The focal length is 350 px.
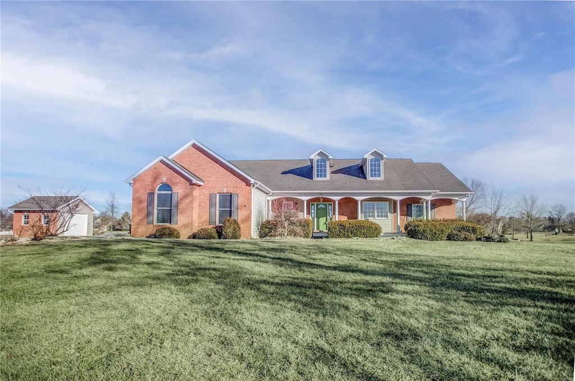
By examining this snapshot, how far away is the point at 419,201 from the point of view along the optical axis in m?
24.8

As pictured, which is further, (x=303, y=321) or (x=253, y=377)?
(x=303, y=321)

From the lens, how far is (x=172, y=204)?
60.6 ft

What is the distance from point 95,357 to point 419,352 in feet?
12.1

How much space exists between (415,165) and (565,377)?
2395cm

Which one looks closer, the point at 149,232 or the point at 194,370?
the point at 194,370

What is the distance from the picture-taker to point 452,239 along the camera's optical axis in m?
17.8

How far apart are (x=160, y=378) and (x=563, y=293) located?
6.71m

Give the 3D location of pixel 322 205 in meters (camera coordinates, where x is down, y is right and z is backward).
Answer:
(1.03, 2.43, -24.89)

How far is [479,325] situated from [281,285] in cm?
334

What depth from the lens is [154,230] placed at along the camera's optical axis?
1847 cm

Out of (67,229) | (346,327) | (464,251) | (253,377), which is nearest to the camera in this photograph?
(253,377)

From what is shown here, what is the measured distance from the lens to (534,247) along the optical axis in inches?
544

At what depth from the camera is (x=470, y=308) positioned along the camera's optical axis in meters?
5.47

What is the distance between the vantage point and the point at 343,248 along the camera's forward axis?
12227 mm

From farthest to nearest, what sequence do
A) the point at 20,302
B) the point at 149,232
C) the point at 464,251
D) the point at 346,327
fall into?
1. the point at 149,232
2. the point at 464,251
3. the point at 20,302
4. the point at 346,327

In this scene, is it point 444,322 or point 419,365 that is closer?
point 419,365

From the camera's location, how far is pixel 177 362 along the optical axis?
3.92m

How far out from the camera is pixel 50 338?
4.54 m

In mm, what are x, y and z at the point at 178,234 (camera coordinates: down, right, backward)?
(2247, -5504, -17953)

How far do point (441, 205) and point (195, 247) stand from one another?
1952 centimetres

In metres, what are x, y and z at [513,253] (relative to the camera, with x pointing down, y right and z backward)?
(2.09, 7.50, -11.76)

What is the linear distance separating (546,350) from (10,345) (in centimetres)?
650
